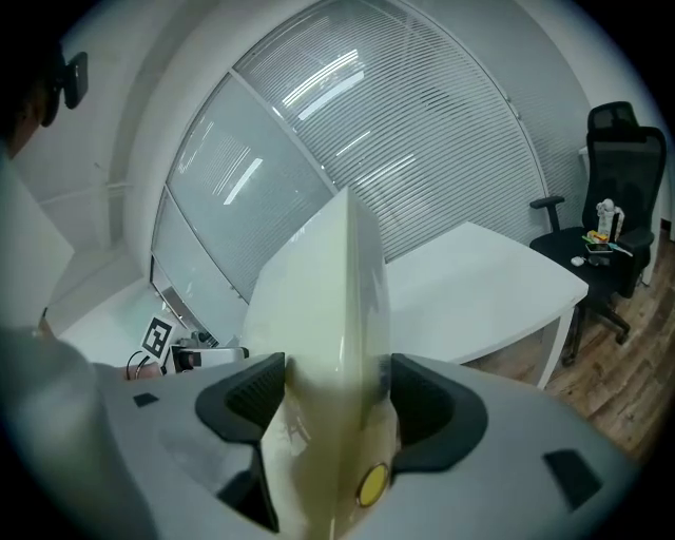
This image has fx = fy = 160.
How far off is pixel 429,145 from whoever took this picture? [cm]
53.2 cm
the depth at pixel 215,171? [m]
0.763 m
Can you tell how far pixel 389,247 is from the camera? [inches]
30.4 in
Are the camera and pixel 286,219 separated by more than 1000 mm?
nope
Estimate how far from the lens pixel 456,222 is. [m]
0.640 m
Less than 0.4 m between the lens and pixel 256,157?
nope
